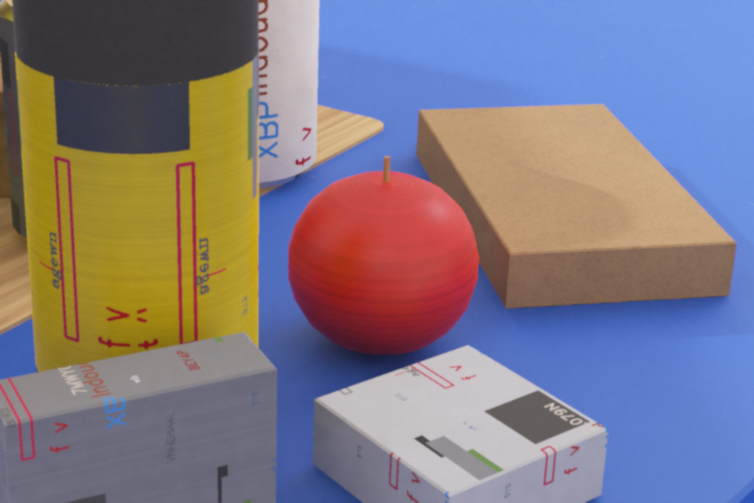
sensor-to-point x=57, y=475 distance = 446 millimeters
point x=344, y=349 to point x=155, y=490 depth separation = 162 millimeters
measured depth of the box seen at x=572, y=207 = 699 millimeters
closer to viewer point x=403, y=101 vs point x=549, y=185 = point x=549, y=185
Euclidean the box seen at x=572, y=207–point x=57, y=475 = 322 millimeters
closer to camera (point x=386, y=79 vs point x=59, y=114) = point x=59, y=114
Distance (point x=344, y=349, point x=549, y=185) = 152 millimeters
